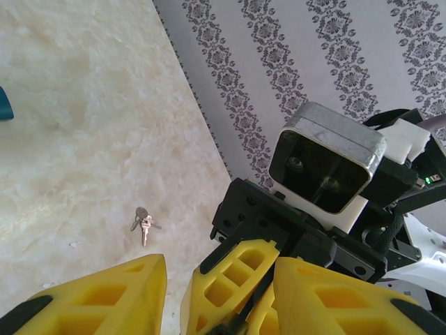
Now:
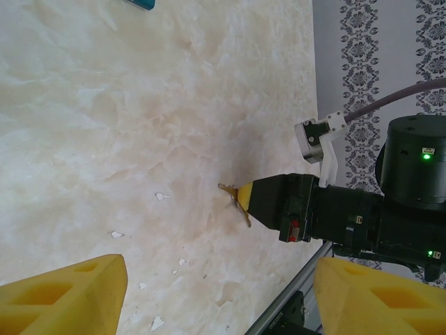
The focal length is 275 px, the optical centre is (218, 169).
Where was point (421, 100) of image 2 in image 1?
[274, 84]
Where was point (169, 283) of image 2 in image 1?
hidden
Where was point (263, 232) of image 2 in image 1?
[181, 233]
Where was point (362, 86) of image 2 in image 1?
[231, 85]
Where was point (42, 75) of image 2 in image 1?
out of view
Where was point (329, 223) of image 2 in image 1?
moved
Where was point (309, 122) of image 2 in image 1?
moved
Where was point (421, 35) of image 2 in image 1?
[255, 36]
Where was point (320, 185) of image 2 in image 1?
moved
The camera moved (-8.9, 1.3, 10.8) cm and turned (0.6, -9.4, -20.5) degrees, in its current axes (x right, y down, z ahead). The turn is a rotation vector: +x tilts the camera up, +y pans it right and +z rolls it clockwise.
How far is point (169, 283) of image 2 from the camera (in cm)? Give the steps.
In image 1: hidden, so can't triangulate
Estimated depth ≈ 26.1 cm
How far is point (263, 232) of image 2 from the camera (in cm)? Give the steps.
In image 1: (181, 233)
Lens distortion: small
Without the rotation = (181, 233) rotated by (-0.6, 9.4, 20.5) degrees = (205, 226)
Shift in x = 205 − 263 = -58 px
Pixels from centre = 205 − 218 = -13 px
Depth = (focal length × move right − pixels from centre × move ahead) / shift = (275 × (-8.9) − (-13) × 10.8) / (-58) = (-2447.5 − (-140.4)) / (-58) = -2307.1 / (-58) = 39.8 cm
